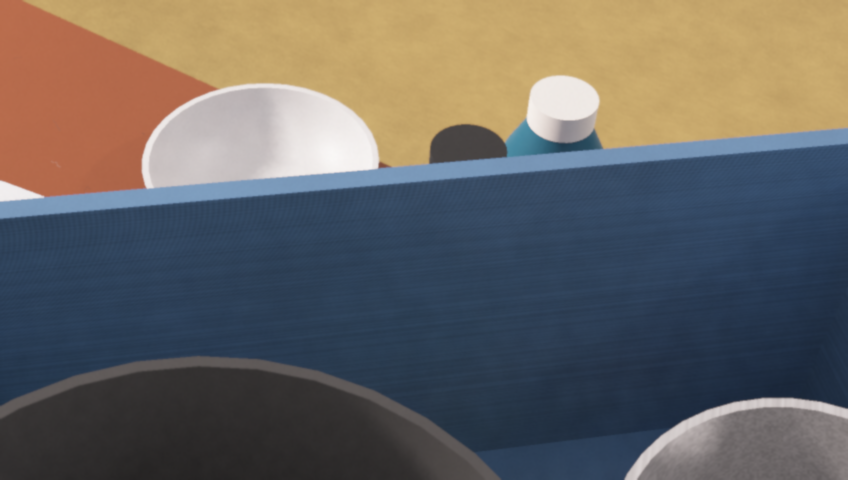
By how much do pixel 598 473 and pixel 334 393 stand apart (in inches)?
10.24

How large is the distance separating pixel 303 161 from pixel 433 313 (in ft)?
0.710

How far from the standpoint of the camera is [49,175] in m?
0.655

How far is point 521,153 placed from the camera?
0.555 m

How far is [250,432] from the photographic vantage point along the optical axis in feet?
1.067

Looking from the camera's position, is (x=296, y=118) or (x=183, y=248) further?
(x=296, y=118)

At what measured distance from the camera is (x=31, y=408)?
0.953 feet

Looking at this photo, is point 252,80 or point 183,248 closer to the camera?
point 183,248

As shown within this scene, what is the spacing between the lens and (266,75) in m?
1.745

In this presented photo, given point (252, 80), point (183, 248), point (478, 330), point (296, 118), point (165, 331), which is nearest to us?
point (183, 248)

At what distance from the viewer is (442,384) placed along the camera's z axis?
504 mm

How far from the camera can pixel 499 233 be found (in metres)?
0.445

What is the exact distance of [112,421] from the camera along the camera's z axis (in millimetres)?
310

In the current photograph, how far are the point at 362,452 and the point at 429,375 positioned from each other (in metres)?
0.179

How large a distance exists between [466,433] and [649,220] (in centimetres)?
13.5

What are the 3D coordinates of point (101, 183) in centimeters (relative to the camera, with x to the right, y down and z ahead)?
(-16.9, -3.0, 65.3)

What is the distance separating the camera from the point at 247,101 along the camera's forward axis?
0.664 meters

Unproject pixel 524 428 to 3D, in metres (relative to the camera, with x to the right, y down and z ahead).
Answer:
(0.043, 0.081, 0.538)

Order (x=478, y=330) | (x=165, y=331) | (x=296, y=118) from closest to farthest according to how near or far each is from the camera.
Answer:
(x=165, y=331) < (x=478, y=330) < (x=296, y=118)

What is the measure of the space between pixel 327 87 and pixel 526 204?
1323 millimetres

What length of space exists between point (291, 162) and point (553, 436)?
216mm

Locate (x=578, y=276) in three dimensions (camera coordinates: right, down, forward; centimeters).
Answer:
(5.8, 1.4, 47.0)

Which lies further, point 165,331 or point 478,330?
point 478,330
